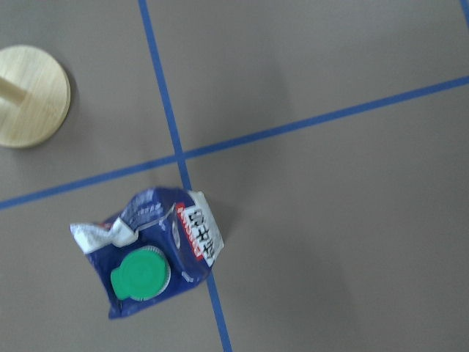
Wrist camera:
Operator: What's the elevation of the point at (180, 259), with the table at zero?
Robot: Around 0.192 metres
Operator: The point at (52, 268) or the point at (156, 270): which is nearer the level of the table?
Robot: The point at (52, 268)
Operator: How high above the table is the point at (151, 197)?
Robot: Around 0.202 metres
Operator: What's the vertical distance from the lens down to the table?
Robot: Around 0.425 metres
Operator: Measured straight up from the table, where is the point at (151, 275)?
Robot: Around 0.198 metres
